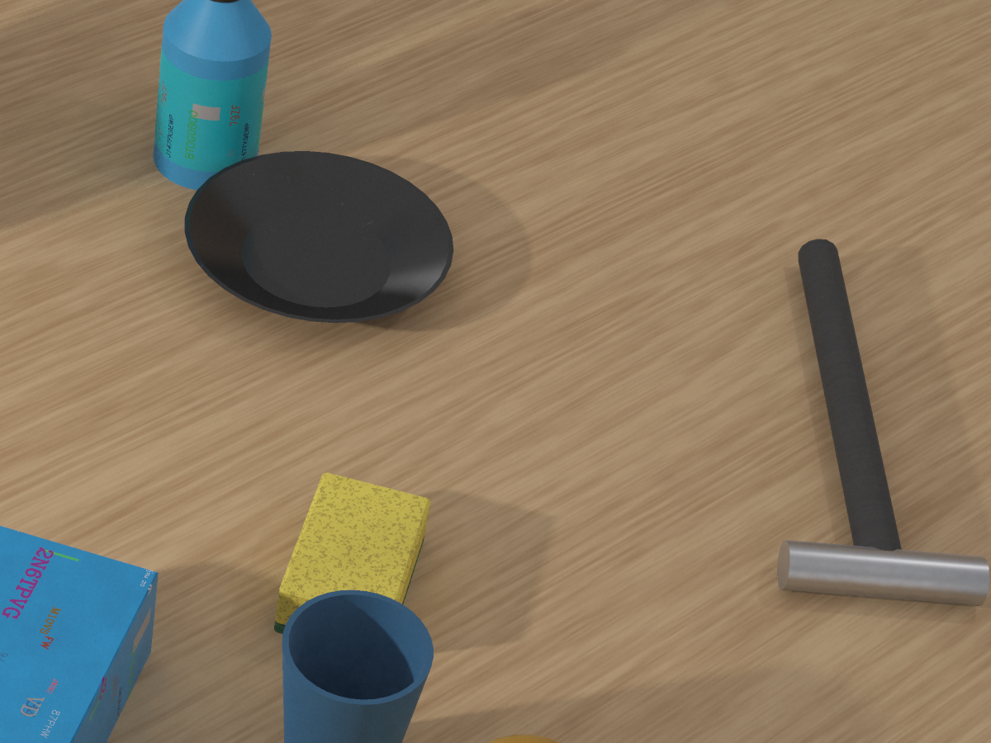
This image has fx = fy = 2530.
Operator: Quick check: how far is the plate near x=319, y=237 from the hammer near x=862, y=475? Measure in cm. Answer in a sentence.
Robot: A straight line from the plate near x=319, y=237 to the hammer near x=862, y=475 would be 36 cm long.
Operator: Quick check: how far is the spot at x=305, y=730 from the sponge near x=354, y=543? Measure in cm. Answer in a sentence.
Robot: A straight line from the spot at x=305, y=730 to the sponge near x=354, y=543 would be 15 cm long.
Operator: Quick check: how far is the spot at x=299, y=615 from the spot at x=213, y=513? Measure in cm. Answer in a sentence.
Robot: A straight line from the spot at x=299, y=615 to the spot at x=213, y=513 would be 18 cm long.
